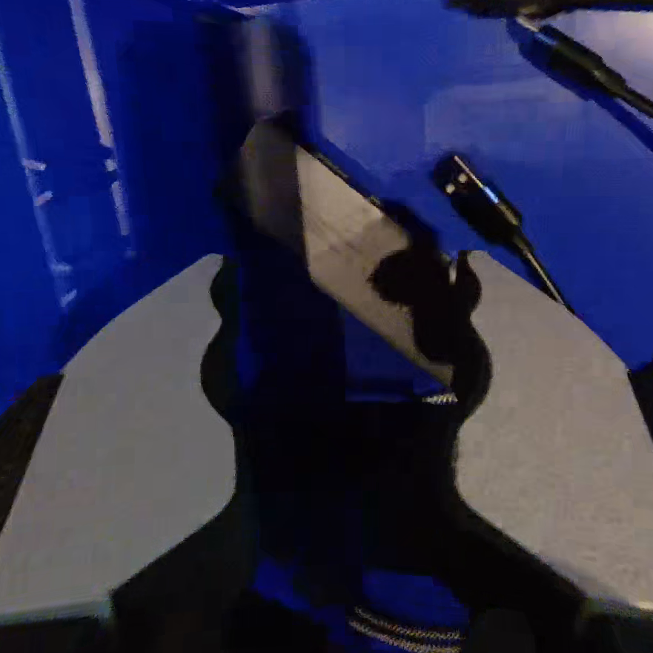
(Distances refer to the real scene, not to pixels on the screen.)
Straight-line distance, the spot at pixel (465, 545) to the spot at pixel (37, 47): 13.1cm.
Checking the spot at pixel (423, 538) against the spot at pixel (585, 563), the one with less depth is the spot at pixel (585, 563).
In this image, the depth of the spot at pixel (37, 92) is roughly 13.1cm.
